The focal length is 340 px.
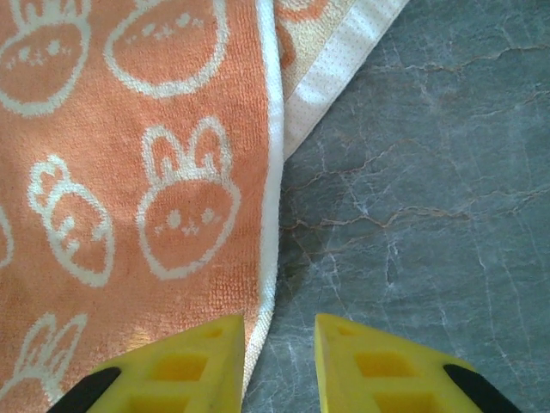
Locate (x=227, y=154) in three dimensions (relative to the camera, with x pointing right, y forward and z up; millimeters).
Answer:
(-20, 132, 19)

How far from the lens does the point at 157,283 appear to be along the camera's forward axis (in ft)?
0.45

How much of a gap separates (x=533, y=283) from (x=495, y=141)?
0.176 feet

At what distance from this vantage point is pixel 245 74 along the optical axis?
12.8 centimetres

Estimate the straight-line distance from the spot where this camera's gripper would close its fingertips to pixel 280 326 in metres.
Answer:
0.05

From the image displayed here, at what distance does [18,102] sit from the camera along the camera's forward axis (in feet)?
0.47

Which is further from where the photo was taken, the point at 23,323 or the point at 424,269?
the point at 23,323

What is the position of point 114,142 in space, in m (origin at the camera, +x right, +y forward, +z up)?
(-0.068, 0.138, 0.025)

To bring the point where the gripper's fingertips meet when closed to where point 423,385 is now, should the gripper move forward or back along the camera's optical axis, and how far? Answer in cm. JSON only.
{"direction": "back", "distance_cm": 3.5}

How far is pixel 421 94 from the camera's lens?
125 mm

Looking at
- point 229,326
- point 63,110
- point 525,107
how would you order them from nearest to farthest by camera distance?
point 229,326 < point 525,107 < point 63,110

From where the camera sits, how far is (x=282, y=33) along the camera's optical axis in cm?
12.9

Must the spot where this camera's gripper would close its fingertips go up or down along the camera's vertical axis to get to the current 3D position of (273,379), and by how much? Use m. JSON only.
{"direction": "down", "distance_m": 0.039}

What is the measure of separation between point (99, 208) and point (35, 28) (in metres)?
0.08

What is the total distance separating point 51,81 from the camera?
0.14 meters

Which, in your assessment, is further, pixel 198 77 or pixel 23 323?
pixel 23 323

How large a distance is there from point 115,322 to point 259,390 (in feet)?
0.22

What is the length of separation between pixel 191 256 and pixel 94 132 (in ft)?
0.21

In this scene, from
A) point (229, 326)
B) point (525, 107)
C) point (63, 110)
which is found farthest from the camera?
point (63, 110)

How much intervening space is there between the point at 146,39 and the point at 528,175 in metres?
0.15

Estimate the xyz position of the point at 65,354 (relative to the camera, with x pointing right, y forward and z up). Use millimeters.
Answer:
(-90, 140, -64)

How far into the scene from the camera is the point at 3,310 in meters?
0.16

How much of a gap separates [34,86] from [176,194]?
78 mm

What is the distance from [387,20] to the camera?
0.12 meters

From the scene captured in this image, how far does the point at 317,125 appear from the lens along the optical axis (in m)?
0.13

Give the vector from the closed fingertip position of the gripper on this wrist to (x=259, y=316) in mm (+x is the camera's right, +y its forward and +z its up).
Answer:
(-8, 37, -9)
